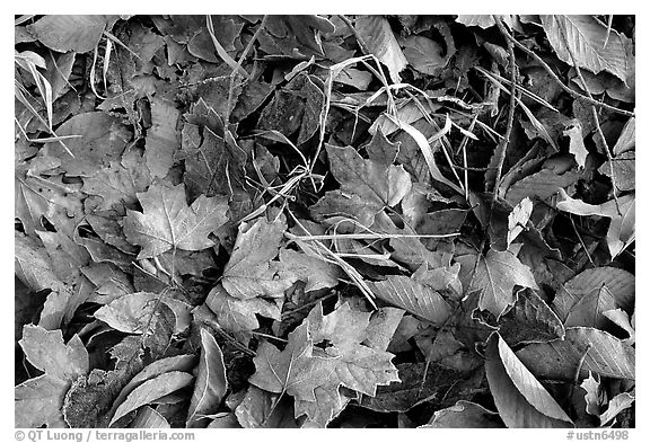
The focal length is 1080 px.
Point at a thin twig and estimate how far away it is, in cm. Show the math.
Position in the image: (510, 111)
Opposite edges: (492, 203), (499, 18)
Size in pixels = √((499 - 492)² + (203 - 18)²) = 185 px
True size ≈ 19.8 cm
Distance from the camera = focal length × true size / size in pixels = 1080 × 19.8 / 185 = 115.6 cm
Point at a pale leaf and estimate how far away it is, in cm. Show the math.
Position in the image: (208, 381)
Opposite edges: (201, 426), (213, 337)
Size in pixels = √((213 - 201)² + (426 - 337)²) = 90 px
True size ≈ 9.2 cm
Distance from the camera = focal length × true size / size in pixels = 1080 × 9.2 / 90 = 110.4 cm
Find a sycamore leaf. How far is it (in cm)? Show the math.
Position in the image: (345, 361)
Opposite edges: (324, 426), (360, 311)
Size in pixels = √((360 - 324)² + (426 - 311)²) = 121 px
True size ≈ 12.3 cm
Distance from the camera = focal length × true size / size in pixels = 1080 × 12.3 / 121 = 109.8 cm
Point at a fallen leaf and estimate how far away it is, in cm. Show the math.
Position in the image: (578, 352)
Opposite edges: (517, 355), (633, 355)
Size in pixels = 633 - 517 = 116 px
True size ≈ 12.1 cm
Distance from the camera = focal length × true size / size in pixels = 1080 × 12.1 / 116 = 112.7 cm
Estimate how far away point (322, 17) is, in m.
1.128
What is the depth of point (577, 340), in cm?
112.7
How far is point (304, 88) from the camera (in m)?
1.154
